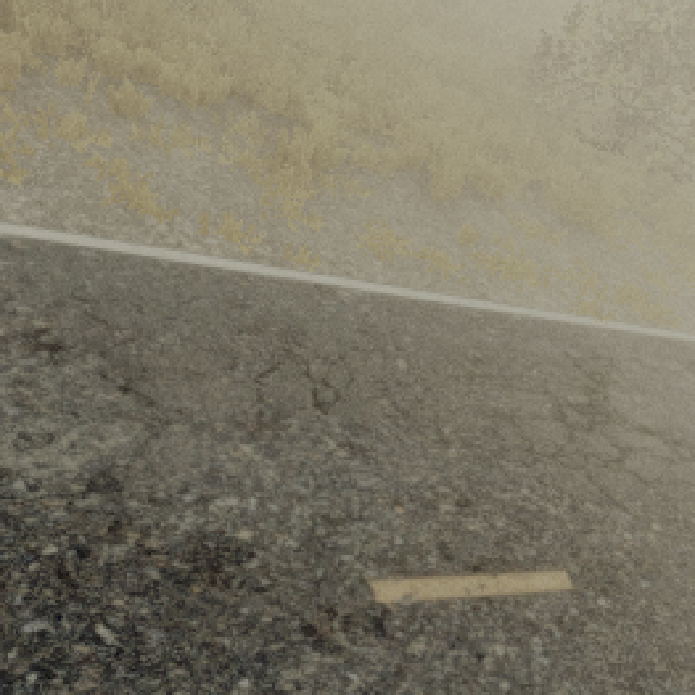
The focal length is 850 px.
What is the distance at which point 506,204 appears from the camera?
12.0 meters

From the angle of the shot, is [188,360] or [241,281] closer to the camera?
[188,360]

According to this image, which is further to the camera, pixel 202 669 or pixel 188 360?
pixel 188 360

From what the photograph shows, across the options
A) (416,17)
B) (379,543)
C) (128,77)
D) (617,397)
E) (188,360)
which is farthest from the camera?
(416,17)

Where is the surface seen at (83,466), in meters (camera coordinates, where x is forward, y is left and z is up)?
(5.51, 1.66, -0.79)

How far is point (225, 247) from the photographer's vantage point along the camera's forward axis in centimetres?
845

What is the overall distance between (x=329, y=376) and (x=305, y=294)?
1.17 meters

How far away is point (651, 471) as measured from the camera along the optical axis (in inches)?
313

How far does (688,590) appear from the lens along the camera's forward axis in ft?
22.2

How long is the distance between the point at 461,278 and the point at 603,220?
12.9ft

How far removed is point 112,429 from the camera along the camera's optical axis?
5.84m

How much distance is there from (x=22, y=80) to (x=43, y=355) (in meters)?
4.29

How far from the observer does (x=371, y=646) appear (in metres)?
5.20

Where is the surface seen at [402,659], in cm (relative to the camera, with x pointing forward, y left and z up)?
(521, -36, -203)

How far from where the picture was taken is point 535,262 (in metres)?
11.0

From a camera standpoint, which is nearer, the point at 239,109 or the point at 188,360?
the point at 188,360

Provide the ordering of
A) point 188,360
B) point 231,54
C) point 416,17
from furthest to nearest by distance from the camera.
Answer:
point 416,17 > point 231,54 > point 188,360

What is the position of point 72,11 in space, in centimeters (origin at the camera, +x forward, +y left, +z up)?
(1097, 312, 378)

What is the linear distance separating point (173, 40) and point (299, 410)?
6.27m

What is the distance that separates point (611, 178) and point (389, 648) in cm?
1098

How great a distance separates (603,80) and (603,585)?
1031cm

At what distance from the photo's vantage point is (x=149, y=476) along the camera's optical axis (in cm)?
563

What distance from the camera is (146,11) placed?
10953 mm
